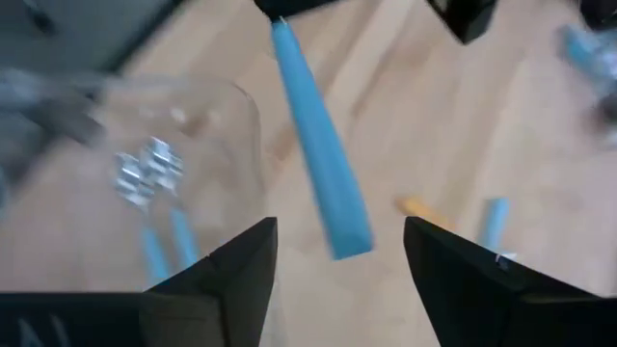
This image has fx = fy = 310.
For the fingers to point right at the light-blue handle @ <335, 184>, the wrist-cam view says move up.
